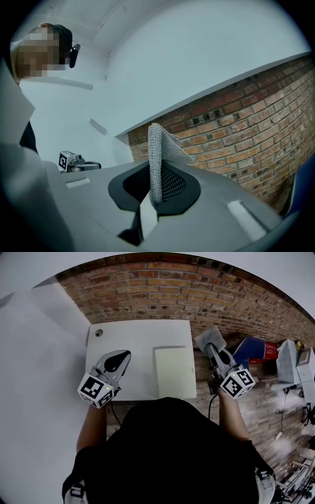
From the look of it, pixel x=110, y=91 is 31.4 inches from the camera.
From the look of it, the cloth at x=160, y=157 is 3.3 inches from the camera.
From the look of it, pixel x=144, y=72 is 18.8 inches from the camera.
From the look of it, pixel x=155, y=175 is 3.1 inches from the camera.
From the look of it, pixel x=134, y=140 is 30.3 inches from the camera.
From the look of it, pixel x=145, y=172 is 3.0 inches from the camera.
Pixel x=97, y=132 has a depth from the camera of 26.8 inches.
The estimated depth of pixel x=122, y=58 from the camera is 27.4 inches.
